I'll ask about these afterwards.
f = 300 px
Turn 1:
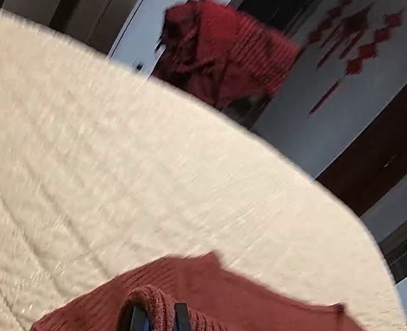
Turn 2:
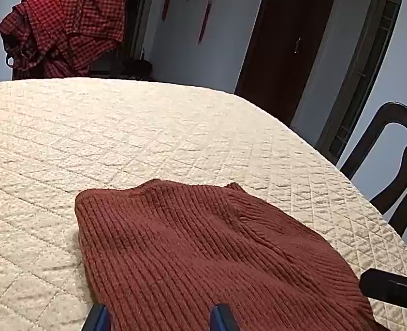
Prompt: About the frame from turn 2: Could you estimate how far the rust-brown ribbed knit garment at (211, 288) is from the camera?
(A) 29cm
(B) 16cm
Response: B

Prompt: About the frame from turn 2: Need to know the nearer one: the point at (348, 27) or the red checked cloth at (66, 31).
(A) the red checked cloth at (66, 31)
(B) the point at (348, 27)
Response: A

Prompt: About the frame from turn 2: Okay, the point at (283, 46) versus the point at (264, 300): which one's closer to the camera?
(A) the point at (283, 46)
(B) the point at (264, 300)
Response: B

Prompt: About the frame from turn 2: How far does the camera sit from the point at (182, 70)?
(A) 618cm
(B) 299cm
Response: B

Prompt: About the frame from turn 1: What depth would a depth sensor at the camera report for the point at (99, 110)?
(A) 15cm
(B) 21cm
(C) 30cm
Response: C

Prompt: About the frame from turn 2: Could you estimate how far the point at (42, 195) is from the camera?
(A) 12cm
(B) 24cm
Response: B

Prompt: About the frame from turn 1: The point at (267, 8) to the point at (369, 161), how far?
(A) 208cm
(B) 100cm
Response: A

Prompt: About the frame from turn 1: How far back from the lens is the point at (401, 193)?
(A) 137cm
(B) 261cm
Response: B

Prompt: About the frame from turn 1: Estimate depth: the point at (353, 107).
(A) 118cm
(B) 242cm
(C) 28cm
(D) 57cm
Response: B

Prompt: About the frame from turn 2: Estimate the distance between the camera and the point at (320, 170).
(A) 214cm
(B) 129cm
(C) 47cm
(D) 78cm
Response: C

